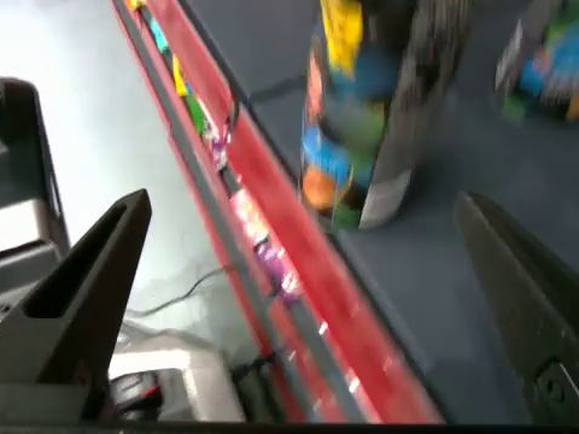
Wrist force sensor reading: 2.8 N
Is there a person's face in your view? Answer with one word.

No

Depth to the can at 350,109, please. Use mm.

162

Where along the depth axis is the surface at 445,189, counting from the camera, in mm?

243

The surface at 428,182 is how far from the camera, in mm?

246

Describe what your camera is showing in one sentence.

A blurry, tilted view between two dark gripper fingers shows a colorful package on a dark shelf with a red front edge, more colorful items on a level below, and a pale floor to the left.

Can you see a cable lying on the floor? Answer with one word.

Yes

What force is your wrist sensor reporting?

2.8 N

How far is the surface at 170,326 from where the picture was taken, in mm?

1186

